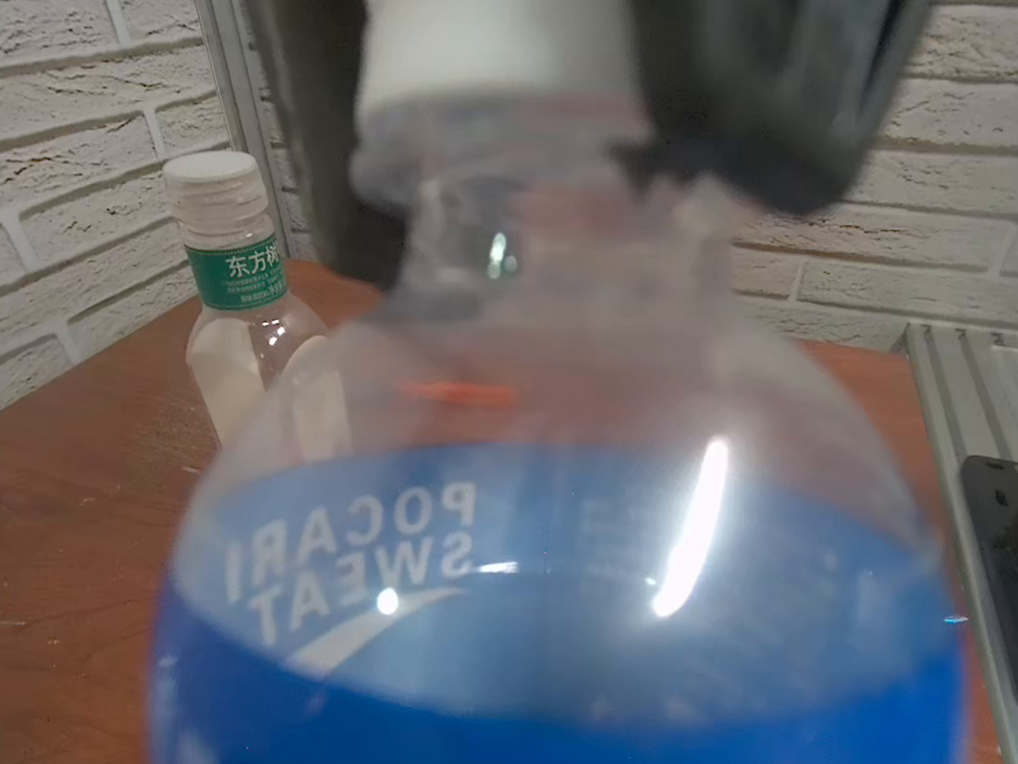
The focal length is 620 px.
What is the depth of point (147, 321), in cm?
67.3
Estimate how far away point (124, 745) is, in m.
0.296
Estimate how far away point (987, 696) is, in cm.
31.5
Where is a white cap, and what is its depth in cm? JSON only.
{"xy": [213, 182], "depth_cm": 26.8}
